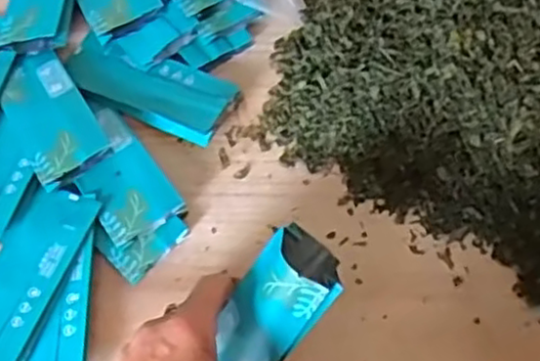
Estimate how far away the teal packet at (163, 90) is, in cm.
51.6
